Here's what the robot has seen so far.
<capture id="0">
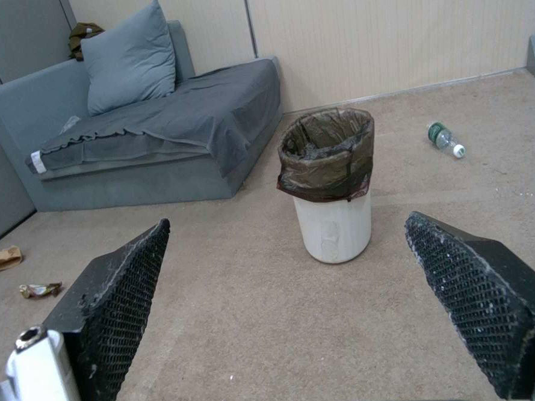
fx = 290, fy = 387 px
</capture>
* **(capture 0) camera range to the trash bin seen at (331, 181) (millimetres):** 670
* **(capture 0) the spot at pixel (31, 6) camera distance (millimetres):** 1753
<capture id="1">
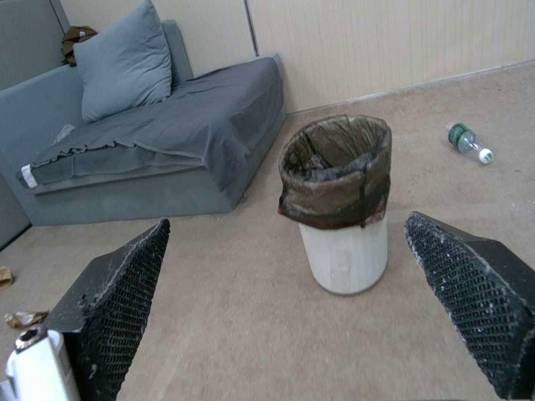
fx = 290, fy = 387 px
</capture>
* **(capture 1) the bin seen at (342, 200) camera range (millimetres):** 555
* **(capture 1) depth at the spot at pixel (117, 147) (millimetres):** 1091
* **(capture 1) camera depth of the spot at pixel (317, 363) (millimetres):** 545
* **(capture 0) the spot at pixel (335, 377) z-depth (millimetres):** 523
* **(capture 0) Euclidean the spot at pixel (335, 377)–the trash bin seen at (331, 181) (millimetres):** 308
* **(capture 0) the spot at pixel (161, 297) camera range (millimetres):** 836
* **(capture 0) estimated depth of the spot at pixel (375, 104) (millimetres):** 1459
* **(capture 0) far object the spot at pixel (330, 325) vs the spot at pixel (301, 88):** spot at pixel (301, 88)
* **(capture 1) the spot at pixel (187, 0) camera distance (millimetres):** 1543
